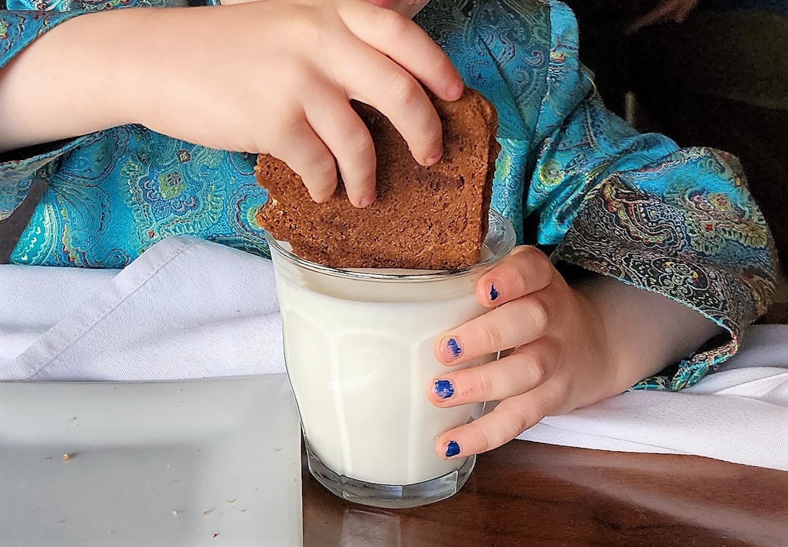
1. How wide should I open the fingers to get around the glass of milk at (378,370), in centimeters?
8.4 cm, roughly.
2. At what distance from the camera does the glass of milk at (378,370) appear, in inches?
Looks like 16.4 in.
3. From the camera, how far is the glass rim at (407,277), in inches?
About 15.6 in from the camera.
